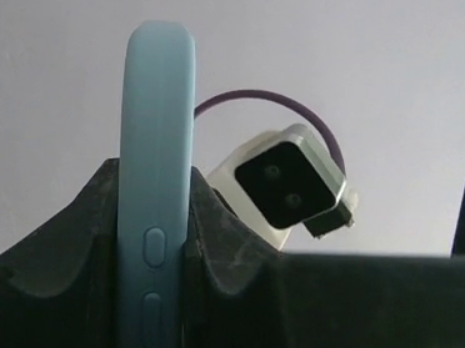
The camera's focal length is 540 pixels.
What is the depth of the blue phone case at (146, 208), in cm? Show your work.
Real span ≈ 1.2 cm
Opposite edges: (118, 207), (188, 211)
Span in the image = √((188 − 118)² + (211 − 207)²) = 70 px
Distance from the camera = focal length × real span / span in the image = 540 × 1.2 / 70 = 9.3 cm
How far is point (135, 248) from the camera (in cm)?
9.3
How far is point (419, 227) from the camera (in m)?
0.942
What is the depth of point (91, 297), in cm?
7.1
